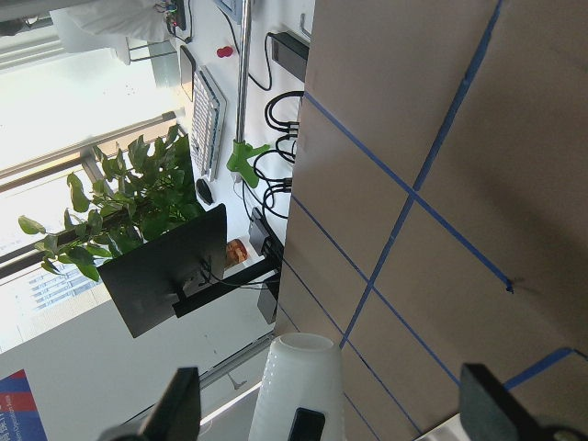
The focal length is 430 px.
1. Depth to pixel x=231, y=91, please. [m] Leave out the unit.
1.047
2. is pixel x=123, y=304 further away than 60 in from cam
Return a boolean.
false
